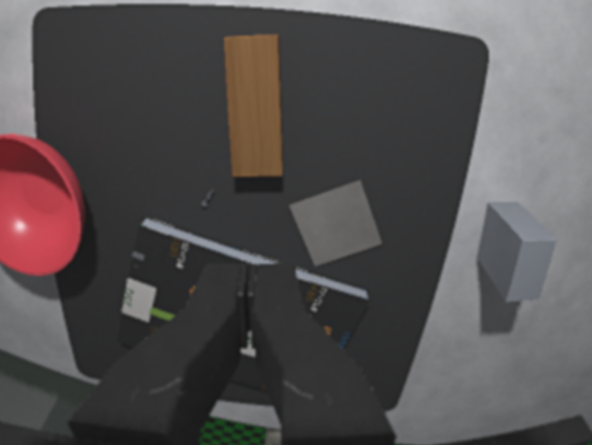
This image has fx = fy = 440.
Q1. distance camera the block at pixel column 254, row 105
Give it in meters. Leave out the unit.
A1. 0.331

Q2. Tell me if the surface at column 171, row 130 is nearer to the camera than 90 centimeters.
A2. Yes.

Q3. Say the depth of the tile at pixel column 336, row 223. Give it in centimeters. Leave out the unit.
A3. 39.8

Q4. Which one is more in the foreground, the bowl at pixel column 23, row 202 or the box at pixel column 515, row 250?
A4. box

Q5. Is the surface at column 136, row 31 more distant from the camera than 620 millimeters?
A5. No.

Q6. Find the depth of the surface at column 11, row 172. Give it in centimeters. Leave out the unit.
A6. 37.4

